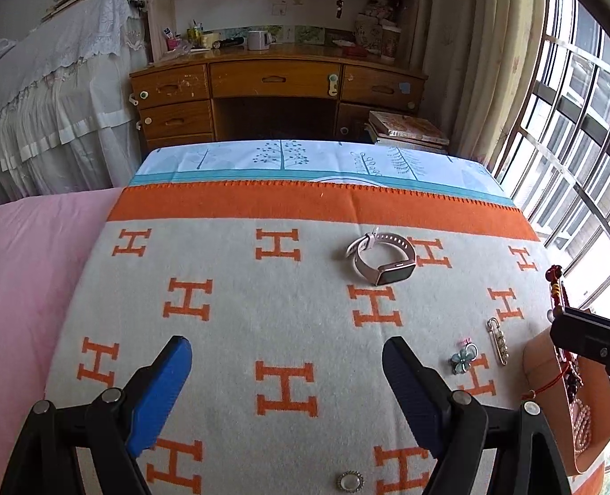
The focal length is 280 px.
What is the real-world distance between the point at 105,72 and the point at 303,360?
1.289 metres

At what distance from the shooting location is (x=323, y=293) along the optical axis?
250mm

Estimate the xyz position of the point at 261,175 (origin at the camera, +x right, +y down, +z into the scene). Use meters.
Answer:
(-0.060, -0.102, 0.373)

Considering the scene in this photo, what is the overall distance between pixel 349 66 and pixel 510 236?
84.2 centimetres

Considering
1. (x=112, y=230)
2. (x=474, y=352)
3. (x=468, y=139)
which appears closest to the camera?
(x=474, y=352)

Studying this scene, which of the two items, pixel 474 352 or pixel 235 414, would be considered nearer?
pixel 235 414

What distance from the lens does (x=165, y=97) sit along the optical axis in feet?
2.910

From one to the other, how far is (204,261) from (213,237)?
3.4cm

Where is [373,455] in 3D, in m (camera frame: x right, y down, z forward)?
(0.054, 0.153, 0.156)

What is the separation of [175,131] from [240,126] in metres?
0.314

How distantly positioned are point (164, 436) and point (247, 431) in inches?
2.64

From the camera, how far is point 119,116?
89.4 cm

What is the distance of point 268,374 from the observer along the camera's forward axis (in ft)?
0.643

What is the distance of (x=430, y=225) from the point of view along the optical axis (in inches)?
12.83

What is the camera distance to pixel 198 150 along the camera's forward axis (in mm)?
422

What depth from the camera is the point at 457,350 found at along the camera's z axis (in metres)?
0.216

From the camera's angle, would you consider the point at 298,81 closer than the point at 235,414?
No

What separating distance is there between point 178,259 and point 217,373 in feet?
0.428

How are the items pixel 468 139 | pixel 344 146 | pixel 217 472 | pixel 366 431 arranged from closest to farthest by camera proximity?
pixel 217 472 < pixel 366 431 < pixel 344 146 < pixel 468 139

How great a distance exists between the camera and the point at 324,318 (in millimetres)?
233

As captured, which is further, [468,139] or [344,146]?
[468,139]

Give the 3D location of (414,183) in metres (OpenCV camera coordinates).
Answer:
(0.169, -0.099, 0.391)

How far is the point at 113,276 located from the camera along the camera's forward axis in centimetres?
24.3
